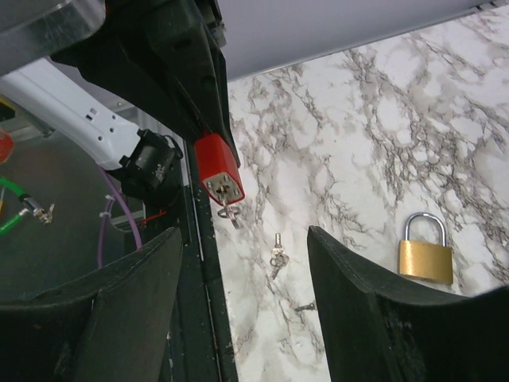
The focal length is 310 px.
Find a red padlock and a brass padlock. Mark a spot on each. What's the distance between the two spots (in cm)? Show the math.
Red padlock: pixel (219, 177), depth ≈ 17.4 cm
Brass padlock: pixel (426, 262), depth ≈ 41.9 cm
Offset across the image ≈ 27.1 cm
Depth offset = 41.9 − 17.4 = 24.5 cm
Straight-line distance = √(offset across the image² + depth offset²) = √(27.1² + 24.5²) = 36.5 cm
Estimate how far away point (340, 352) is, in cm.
9.4
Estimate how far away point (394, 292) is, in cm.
7.1
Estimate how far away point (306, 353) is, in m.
0.405
